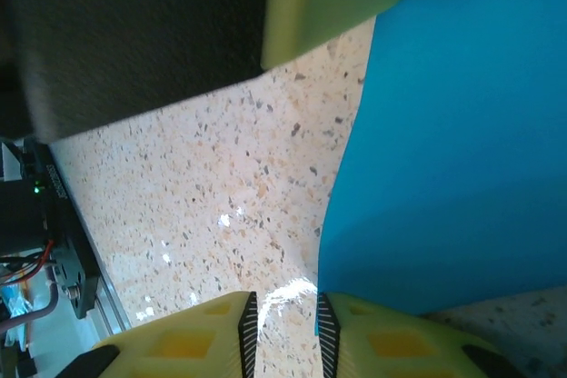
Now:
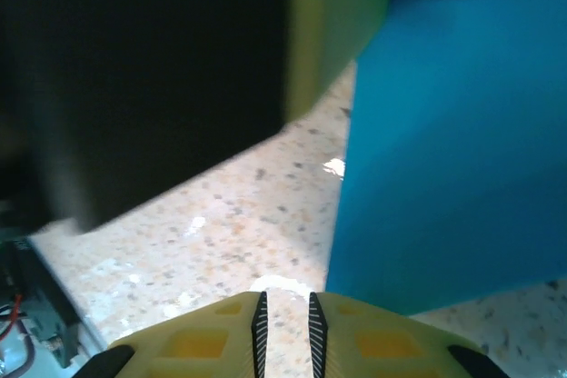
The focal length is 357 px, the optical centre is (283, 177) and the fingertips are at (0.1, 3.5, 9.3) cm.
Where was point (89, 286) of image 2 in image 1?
[113, 242]
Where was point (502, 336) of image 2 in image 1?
[562, 352]
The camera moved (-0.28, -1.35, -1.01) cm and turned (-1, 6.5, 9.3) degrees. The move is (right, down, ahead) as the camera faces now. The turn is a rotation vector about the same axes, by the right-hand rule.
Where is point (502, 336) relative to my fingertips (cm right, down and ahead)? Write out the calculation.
In image 1: (562, 352)
Lens distortion: small
With the camera's turn undone = (562, 352) rotated by (1, -6.5, -9.3) degrees = (522, 291)
Parallax in y = 291 − 336 = -45 px
Pixels from centre = 291 − 177 = 114 px
Depth = (focal length × move down − pixels from centre × move ahead) ÷ parallax = (357 × (-1.35) − 114 × (-1.01)) ÷ (-45) = (-481.95 − (-115.14)) ÷ (-45) = -366.81 ÷ (-45) = 8.2 cm
Right of the camera = (x − centre x) × depth ÷ focal length = (502 − 283) × 8.2 ÷ 357 = 5.0 cm
Down from the camera = (y − centre y) × depth ÷ focal length = (336 − 177) × 8.2 ÷ 357 = 3.7 cm
From the fingertips = (right, down, depth) − fingertips = (5.0, 3.7, 8.2) − (0.1, 3.5, 9.3) = (4.9, 0.2, -1.1) cm
Is that point where the fingertips would close? maybe
